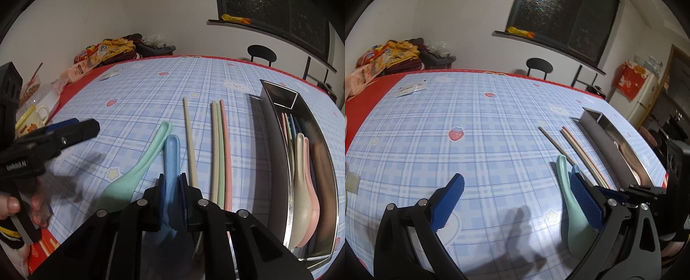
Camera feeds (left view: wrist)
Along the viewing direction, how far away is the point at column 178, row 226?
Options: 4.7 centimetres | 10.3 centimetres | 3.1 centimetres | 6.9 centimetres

10.3 centimetres

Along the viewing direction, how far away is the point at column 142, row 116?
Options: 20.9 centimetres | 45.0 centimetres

20.9 centimetres

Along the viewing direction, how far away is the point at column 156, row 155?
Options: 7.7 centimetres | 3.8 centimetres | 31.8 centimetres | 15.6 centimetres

15.6 centimetres

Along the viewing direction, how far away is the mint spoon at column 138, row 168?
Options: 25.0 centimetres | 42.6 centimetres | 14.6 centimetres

14.6 centimetres

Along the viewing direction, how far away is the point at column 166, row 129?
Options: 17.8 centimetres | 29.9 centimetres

17.8 centimetres

